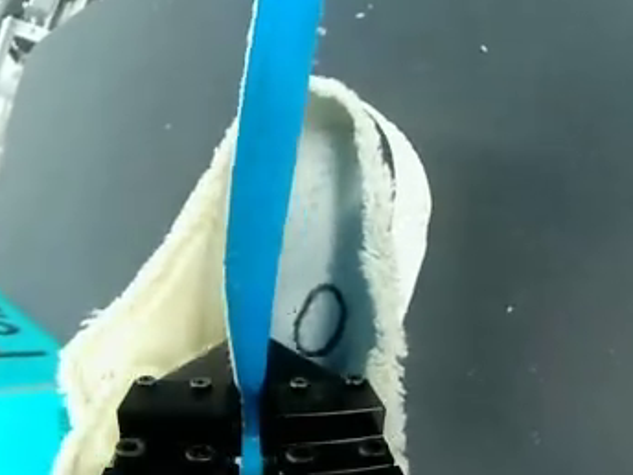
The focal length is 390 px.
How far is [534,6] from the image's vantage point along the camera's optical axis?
0.425 feet

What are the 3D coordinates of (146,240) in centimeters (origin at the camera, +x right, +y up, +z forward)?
(-10.9, -0.3, 23.5)

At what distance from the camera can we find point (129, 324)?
10.8 centimetres

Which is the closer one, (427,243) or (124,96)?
(427,243)

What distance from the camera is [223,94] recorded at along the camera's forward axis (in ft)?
0.691

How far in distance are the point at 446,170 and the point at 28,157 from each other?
1.499ft

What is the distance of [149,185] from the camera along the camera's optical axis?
23.7 centimetres

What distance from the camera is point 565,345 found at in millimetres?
122

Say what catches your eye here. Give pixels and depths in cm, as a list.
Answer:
- blue-edged insole (278, 105): 6.1 cm

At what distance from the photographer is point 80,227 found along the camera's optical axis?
0.928 feet

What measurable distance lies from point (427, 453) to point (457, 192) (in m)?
0.108

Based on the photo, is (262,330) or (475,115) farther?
(475,115)

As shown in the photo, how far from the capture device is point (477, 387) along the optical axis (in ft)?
0.450

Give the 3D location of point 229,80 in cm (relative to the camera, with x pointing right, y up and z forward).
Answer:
(-4.9, 9.2, 21.0)

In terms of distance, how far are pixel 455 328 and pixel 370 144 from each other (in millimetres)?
81

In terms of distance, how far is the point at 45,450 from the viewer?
0.202 metres

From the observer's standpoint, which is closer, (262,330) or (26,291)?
(262,330)

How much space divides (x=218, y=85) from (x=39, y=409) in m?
0.254
